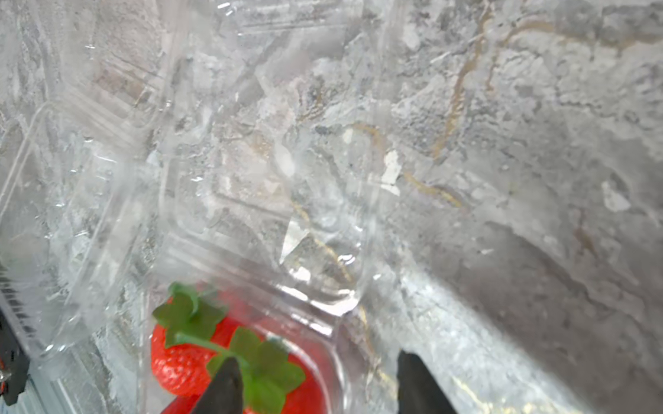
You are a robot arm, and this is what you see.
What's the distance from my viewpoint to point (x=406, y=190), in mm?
130 millimetres
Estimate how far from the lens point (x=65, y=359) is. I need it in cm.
30.0 centimetres
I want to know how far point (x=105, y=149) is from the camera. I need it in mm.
237 millimetres
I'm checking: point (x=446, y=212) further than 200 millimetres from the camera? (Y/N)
N
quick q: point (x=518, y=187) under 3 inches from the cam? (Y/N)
N
